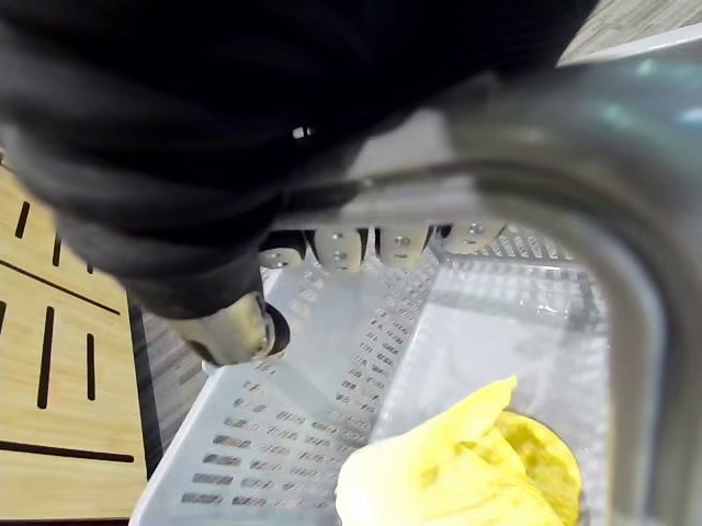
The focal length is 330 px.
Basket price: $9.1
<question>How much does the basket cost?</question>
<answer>The basket costs $9.1.</answer>
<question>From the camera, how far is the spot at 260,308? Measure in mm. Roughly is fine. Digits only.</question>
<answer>94</answer>
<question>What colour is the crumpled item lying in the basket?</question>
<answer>The crumpled item is yellow.</answer>
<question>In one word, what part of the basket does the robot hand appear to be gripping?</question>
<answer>Handle</answer>
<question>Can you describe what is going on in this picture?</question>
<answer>A dark robot hand with pale, metallic-looking fingertips is at a grey bar above a light grey perforated basket. A crumpled yellow item lies in the basket, and a light wooden surface with dark slots is on the left.</answer>
